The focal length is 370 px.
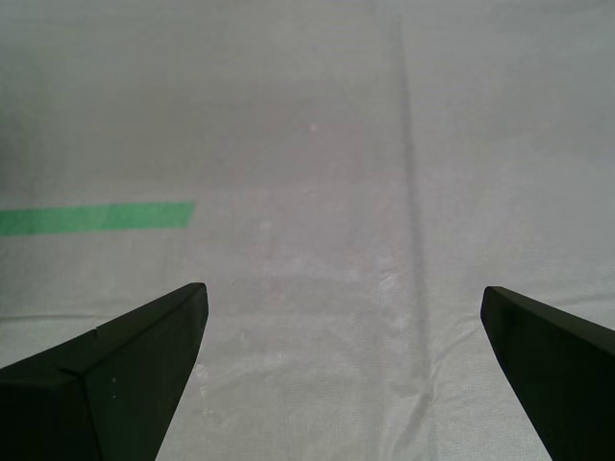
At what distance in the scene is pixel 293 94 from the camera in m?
0.283

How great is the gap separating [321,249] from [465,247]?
109 millimetres

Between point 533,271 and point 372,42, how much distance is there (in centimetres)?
21.7

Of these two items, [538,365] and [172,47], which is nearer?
[538,365]

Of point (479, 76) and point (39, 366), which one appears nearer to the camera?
point (39, 366)

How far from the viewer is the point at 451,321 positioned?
0.273 meters

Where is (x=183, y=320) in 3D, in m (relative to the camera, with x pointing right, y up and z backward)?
(-0.031, -0.021, -0.088)

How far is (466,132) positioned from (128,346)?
0.284m

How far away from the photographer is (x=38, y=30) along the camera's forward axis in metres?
0.280

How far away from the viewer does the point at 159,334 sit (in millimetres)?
78

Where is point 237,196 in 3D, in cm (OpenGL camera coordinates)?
(-5.7, 2.7, -27.4)

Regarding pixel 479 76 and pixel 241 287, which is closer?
pixel 241 287

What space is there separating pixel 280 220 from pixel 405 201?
9.5 cm

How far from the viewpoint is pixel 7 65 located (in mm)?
277

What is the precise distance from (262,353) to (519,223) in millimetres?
217

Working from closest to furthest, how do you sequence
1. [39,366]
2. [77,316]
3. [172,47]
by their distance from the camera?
[39,366], [77,316], [172,47]

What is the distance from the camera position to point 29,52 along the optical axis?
10.96 inches

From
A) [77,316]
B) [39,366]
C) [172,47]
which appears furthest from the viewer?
[172,47]

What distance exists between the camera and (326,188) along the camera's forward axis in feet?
0.911

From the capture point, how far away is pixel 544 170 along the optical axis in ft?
0.947

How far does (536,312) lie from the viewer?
85 mm

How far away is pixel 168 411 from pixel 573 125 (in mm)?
341

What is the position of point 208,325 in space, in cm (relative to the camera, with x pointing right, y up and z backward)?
(-7.6, -6.6, -26.4)
